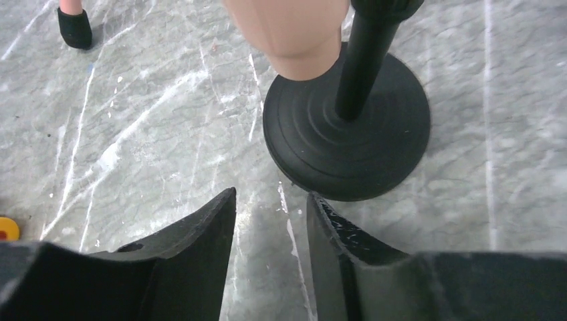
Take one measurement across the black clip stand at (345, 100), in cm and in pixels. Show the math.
Physical size ≈ 10.5 cm
Edge pixels: (266, 100), (426, 100)
Apparent size = 426 - 266 = 160 px
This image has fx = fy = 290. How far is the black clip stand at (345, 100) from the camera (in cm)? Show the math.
Depth = focal length * physical size / apparent size = 290 * 10.5 / 160 = 19.0 cm
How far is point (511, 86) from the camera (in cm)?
19.9
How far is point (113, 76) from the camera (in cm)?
21.9
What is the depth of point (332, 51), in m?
0.085
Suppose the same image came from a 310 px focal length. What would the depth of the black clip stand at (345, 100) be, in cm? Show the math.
Depth = focal length * physical size / apparent size = 310 * 10.5 / 160 = 20.3 cm
